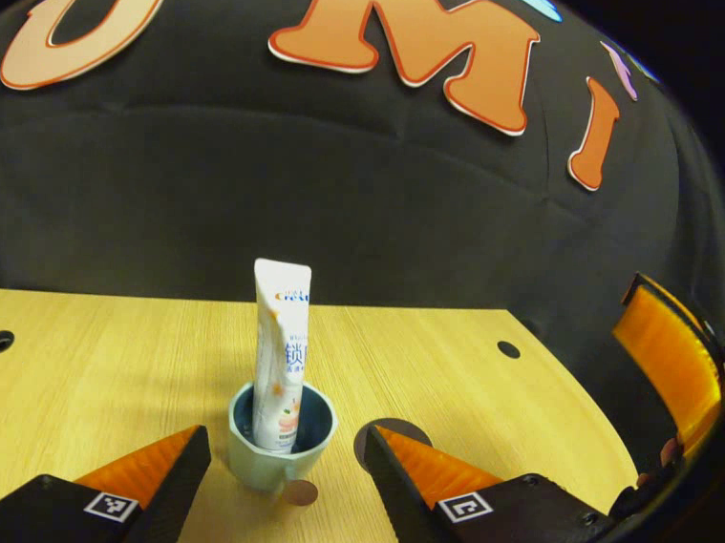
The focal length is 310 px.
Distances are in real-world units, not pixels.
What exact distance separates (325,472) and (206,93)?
456 mm

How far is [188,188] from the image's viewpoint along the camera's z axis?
0.970 ft

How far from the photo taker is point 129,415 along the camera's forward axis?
0.201 meters

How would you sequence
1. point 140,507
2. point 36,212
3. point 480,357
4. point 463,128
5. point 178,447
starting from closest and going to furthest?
point 140,507 < point 178,447 < point 36,212 < point 463,128 < point 480,357

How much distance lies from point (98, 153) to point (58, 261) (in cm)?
19.1

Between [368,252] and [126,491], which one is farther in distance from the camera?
[368,252]

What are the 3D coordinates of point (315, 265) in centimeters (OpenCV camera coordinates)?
(-6.5, -0.9, 42.7)

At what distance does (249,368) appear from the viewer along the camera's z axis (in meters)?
0.327

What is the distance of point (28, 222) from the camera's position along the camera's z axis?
0.691 ft

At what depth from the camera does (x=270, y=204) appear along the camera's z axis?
348 mm

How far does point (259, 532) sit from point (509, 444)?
0.345 meters

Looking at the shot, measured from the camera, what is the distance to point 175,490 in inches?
2.63

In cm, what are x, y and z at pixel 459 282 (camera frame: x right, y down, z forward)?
(18.4, 2.0, 55.3)

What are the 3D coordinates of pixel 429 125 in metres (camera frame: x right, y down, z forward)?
(0.100, -0.215, 0.355)

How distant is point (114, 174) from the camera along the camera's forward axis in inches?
9.62

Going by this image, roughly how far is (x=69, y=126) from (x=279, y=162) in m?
0.261

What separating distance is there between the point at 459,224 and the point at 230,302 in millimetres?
383

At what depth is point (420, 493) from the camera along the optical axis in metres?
0.080

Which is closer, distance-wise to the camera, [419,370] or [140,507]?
[140,507]

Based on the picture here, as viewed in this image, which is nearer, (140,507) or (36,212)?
(140,507)

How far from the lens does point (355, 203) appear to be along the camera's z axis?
0.390m

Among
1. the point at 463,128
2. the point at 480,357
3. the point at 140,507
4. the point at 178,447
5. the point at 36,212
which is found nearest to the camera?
the point at 140,507

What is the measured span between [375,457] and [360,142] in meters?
0.352
